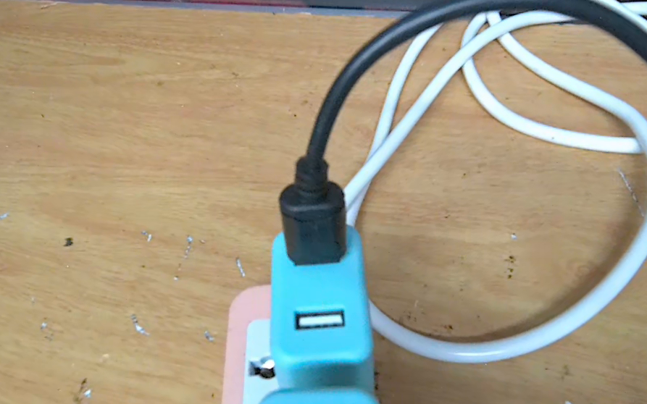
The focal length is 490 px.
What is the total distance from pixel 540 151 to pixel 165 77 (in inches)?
9.14

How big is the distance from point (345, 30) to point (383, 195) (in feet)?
0.460

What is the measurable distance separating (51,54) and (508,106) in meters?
0.315

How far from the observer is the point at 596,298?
0.188 metres

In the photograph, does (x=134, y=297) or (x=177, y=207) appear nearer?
(x=134, y=297)

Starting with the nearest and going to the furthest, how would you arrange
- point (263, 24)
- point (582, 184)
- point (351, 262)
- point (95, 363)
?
point (351, 262)
point (95, 363)
point (582, 184)
point (263, 24)

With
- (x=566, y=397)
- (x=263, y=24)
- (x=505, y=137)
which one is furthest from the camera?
(x=263, y=24)

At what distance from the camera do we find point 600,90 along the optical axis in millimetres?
260

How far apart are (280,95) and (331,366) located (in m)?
0.219

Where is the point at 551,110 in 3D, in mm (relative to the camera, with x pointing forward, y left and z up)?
(268, -122, 45)

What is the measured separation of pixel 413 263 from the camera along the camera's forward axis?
21.6 centimetres

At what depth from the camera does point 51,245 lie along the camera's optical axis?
242 millimetres

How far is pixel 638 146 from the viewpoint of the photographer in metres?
0.240

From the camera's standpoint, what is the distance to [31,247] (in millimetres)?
242

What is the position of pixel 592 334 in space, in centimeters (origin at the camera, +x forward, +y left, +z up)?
(19.1, -10.5, -4.8)

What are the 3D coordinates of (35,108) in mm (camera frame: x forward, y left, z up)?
(317, 190, 57)

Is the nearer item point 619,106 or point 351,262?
point 351,262

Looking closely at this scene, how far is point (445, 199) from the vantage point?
23.7 centimetres

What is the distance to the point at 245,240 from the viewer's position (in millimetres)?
233

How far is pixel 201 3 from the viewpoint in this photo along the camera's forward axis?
0.395 m

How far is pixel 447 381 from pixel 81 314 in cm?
16.1

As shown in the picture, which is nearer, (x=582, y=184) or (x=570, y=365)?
(x=570, y=365)
